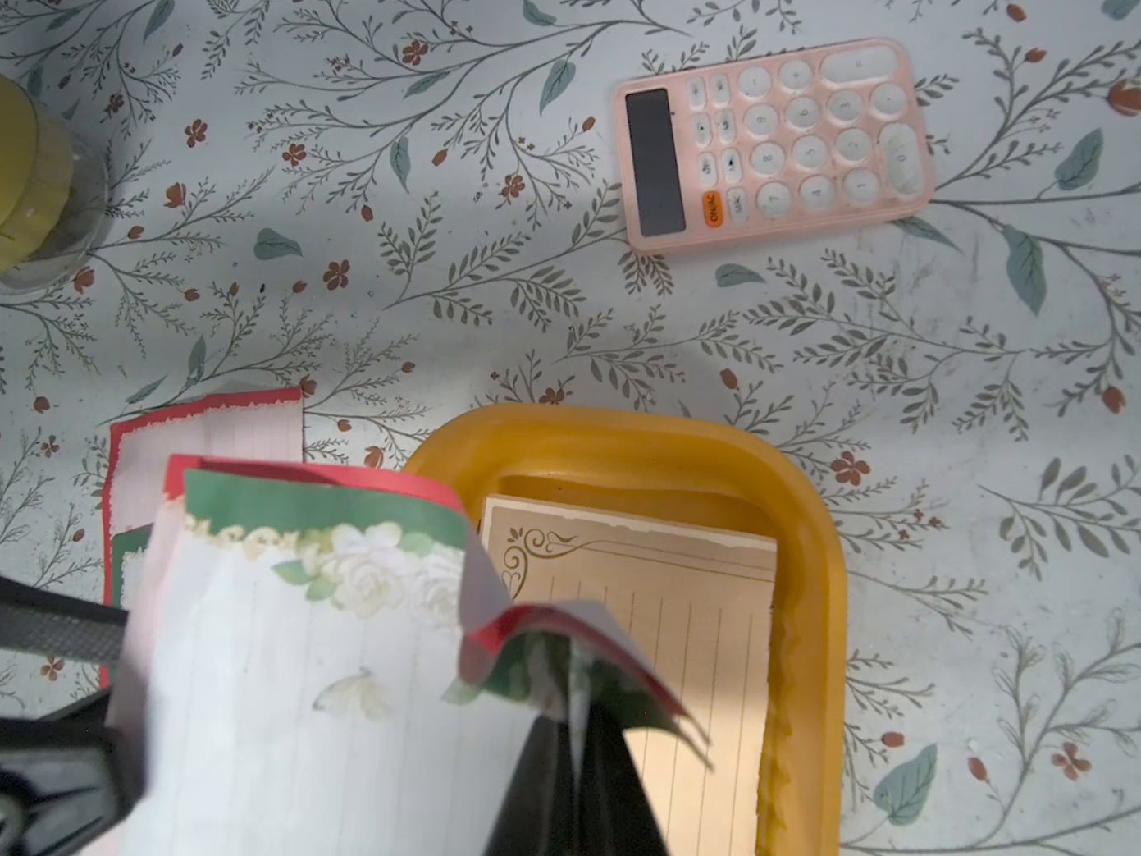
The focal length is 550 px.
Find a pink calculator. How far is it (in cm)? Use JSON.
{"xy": [778, 145], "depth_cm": 26.5}
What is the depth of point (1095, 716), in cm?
21.8
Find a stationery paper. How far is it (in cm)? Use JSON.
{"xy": [684, 583], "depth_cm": 23.7}
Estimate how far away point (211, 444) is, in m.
0.301
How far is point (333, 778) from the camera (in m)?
0.103
